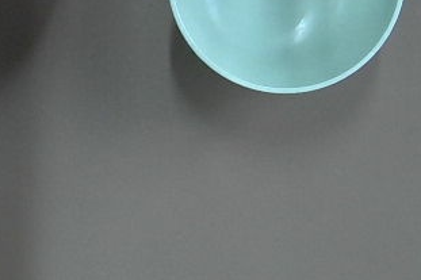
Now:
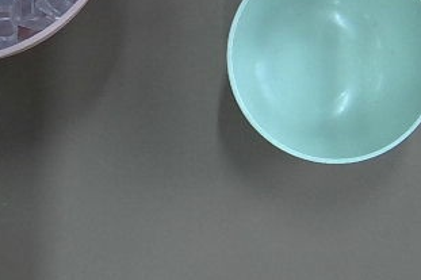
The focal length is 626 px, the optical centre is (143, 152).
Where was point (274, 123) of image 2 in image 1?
[226, 55]
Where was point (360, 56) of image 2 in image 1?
out of view
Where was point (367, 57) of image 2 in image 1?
out of view
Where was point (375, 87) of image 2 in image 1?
[337, 9]
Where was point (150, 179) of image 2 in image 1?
[101, 124]
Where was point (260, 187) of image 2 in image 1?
[219, 126]
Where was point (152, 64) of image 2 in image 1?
out of view
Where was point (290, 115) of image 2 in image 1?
[246, 46]
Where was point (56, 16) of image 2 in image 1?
out of view
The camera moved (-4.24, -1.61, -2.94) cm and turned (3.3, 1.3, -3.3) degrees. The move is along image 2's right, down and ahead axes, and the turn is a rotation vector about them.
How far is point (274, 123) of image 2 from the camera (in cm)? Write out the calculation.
In image 1: (226, 55)
Lens distortion: small
Corrected for the turn = (226, 55) rotated by (-3.3, -1.3, 3.3) degrees = (215, 96)
Shift in x = 215 - 274 = -59 px
Pixels from centre = 215 - 143 = 72 px
Depth = (focal length * move right - pixels from centre * move ahead) / shift = (626 * (-4.24) - 72 * (-2.94)) / (-59) = (-2654.24 - (-211.68)) / (-59) = -2442.56 / (-59) = 41.4 cm
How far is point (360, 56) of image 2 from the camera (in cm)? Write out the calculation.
In image 1: out of view, so can't triangulate
Estimated depth ~ 43.8 cm
